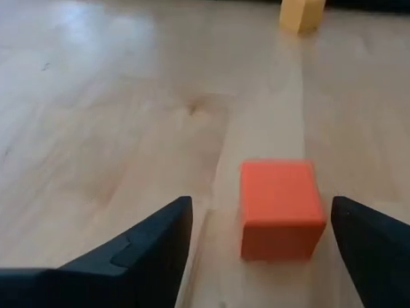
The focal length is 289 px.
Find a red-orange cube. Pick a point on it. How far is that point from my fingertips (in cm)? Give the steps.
Where the fingertips would meet: at (260, 213), depth ≈ 11.0 cm
Red-orange cube: at (280, 210), depth ≈ 9.5 cm
Forward = object depth - fingertip depth = 9.5 - 11.0 = -1.5 cm
Right of the fingertips ≈ 0.5 cm
Down from the fingertips ≈ -0.4 cm
Total distance = √(forward² + right² + down²) = √((-1.5)² + 0.5² + (-0.4)²) = 1.6 cm
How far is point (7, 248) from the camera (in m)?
0.119
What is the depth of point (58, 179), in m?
0.146
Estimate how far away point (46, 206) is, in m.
0.134
